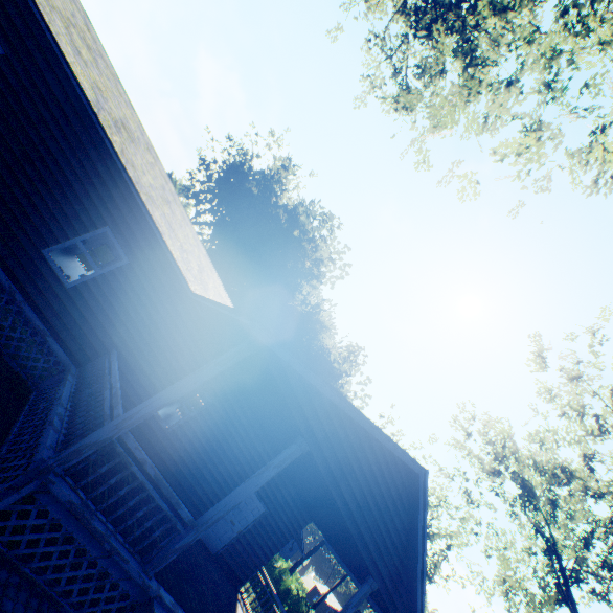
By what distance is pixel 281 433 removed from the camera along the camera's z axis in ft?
29.0

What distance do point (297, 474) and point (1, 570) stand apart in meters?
7.18

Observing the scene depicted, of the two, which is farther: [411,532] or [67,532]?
[411,532]

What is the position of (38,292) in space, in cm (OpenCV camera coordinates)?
(-661, -34, 838)

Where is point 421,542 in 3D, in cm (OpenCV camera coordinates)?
(295, 609, 845)

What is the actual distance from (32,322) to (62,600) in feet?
20.2

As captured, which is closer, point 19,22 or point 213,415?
point 19,22

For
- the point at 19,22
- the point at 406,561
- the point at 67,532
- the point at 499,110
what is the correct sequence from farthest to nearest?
the point at 499,110 > the point at 406,561 > the point at 19,22 > the point at 67,532

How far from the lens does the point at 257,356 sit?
654cm

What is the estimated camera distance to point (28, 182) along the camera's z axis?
807 cm

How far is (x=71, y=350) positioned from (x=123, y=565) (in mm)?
5691

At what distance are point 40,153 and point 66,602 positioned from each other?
29.7 ft

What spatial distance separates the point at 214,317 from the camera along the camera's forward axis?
8.30 metres

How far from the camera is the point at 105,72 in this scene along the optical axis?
1067 cm

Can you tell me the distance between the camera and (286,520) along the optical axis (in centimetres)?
1303

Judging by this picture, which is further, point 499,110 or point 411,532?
point 499,110

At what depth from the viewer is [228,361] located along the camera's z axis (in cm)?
582

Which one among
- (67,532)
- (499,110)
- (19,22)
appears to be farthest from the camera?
(499,110)

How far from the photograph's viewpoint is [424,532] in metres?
8.35

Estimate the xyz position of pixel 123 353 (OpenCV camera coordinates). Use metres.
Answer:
(-5.13, 1.32, 9.49)

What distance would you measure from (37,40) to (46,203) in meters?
3.60

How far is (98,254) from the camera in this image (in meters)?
24.5

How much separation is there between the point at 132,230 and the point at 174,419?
14.6 metres
